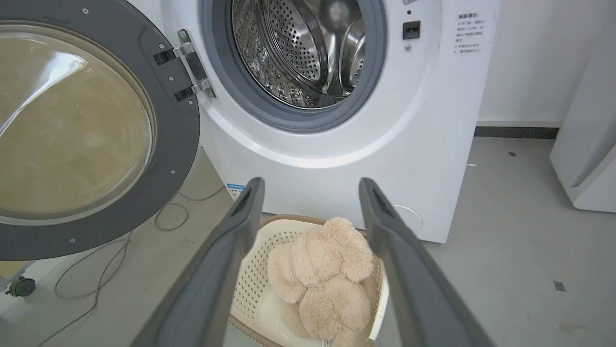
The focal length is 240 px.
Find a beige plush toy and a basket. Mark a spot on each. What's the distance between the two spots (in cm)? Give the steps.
Beige plush toy: pixel (319, 265), depth ≈ 44.0 cm
Basket: pixel (255, 316), depth ≈ 51.7 cm
Gap across the image ≈ 20.0 cm
Depth gap = 51.7 - 44.0 = 7.7 cm
Distance = sqrt(gap across the image^2 + depth gap^2) = sqrt(20.0^2 + 7.7^2) = 21.4 cm
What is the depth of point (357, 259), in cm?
43.5
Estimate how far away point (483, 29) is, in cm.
27.9
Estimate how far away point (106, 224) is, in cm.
44.1
